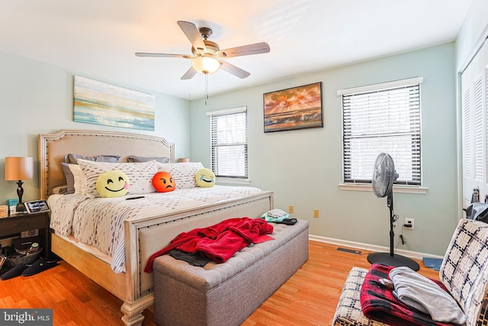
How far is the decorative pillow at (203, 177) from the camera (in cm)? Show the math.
Edges: (194, 177), (215, 177)
Physical size ≈ 29.0 cm
Size in the image = 215 - 194 = 21 px
Focal length ≈ 240 px
Depth = focal length × physical size / size in the image = 240 × 29.0 / 21 = 331.4 cm
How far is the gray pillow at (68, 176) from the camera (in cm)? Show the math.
Edges: (65, 162), (72, 193)
Physical size ≈ 37.8 cm
Size in the image = √((72 - 65)² + (193 - 162)²) = 32 px
Depth = focal length × physical size / size in the image = 240 × 37.8 / 32 = 283.5 cm
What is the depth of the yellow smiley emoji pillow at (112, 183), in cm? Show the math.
Edges: (95, 183), (129, 183)
Physical size ≈ 33.3 cm
Size in the image = 129 - 95 = 34 px
Depth = focal length × physical size / size in the image = 240 × 33.3 / 34 = 235.1 cm
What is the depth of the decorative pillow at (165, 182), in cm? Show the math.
Edges: (151, 182), (175, 182)
Physical size ≈ 29.0 cm
Size in the image = 175 - 151 = 24 px
Depth = focal length × physical size / size in the image = 240 × 29.0 / 24 = 290.0 cm
